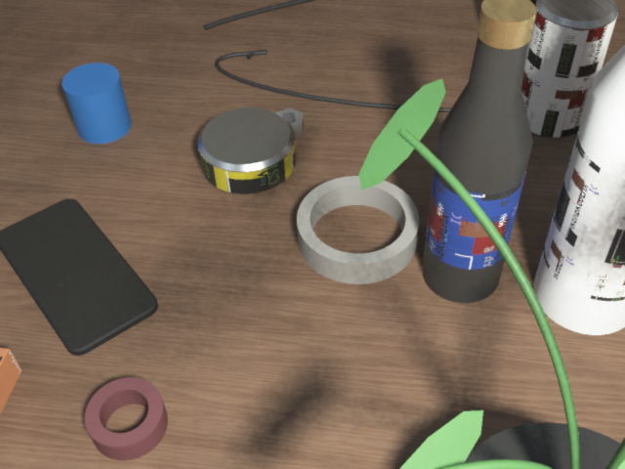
### Camera-to-phone at (76,276) range?
0.592 m

### The cylinder at (97,103) and the point at (598,196): which is further from the camera?
the cylinder at (97,103)

### Need depth of the point at (596,49) from the camera.
0.628 m

### What's the camera's distance to the point at (342,309)?
0.574 m

### Farther one, the point at (608,409) or the point at (539,181)?
the point at (539,181)

